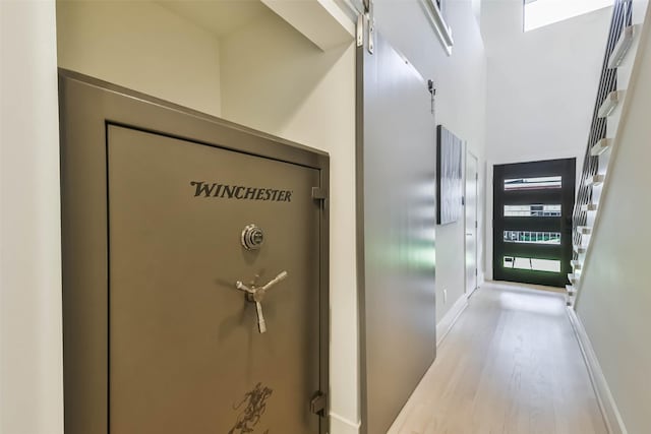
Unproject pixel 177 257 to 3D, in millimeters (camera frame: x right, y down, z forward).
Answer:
(-443, 122, 842)

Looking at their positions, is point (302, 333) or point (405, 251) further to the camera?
point (405, 251)

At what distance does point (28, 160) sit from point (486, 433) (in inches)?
84.8

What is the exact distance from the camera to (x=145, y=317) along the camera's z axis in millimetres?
776

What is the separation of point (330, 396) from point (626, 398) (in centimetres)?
144

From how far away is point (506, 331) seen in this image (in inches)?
111

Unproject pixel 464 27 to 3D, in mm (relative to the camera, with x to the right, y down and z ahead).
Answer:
(1736, -2366, 3514)

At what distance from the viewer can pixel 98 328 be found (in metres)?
0.68

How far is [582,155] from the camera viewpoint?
4.29 m

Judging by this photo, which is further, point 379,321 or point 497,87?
point 497,87

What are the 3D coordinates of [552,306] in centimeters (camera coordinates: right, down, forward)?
(285, 112, 353)

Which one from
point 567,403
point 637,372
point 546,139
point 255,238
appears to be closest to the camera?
point 255,238

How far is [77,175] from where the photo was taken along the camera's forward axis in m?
0.64

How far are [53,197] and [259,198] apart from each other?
0.60 meters

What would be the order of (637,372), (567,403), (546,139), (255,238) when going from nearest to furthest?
(255,238)
(637,372)
(567,403)
(546,139)

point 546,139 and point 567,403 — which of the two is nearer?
point 567,403

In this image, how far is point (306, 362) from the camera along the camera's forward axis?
134cm

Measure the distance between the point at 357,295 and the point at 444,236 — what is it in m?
1.77

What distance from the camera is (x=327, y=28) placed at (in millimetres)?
1267

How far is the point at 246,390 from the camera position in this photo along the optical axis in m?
1.06

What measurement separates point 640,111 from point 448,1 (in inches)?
93.2

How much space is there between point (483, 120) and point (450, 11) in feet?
8.47

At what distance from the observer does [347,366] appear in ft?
4.59
